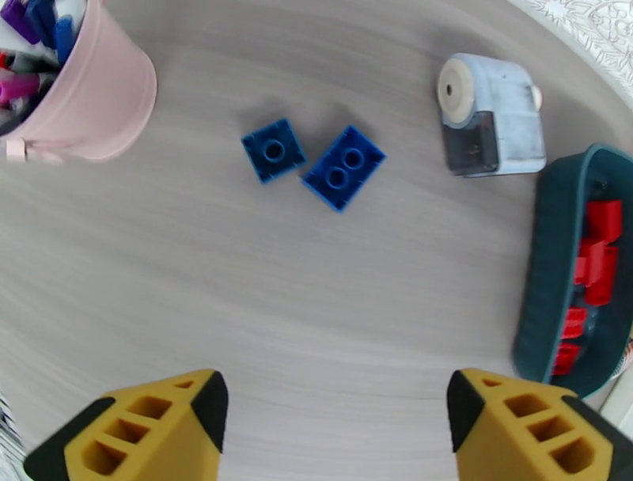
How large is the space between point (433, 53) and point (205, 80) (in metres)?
0.178

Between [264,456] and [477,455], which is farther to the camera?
[264,456]

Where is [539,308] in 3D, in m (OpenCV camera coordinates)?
(0.182, 0.062, 0.233)

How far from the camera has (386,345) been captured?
0.800 feet

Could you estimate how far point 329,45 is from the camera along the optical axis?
0.707 feet

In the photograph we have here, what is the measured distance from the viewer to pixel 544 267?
23.4cm

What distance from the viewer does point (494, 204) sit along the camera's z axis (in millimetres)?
248

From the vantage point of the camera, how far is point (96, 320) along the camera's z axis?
0.675 ft

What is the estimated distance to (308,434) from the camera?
241 mm

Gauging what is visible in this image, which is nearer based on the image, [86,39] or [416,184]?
[86,39]

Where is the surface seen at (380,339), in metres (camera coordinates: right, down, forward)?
(0.042, 0.080, 0.243)

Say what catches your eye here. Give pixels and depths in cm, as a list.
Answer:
- white-grey cube gadget (490,126): 18.3 cm
- pink cup (79,95): 10.7 cm

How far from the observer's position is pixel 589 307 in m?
0.276

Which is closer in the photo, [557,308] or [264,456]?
[557,308]

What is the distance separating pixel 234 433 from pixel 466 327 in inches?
8.47

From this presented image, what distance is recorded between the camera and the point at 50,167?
0.188 m

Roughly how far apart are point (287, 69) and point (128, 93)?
0.112 m

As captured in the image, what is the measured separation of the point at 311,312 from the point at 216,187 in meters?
0.109
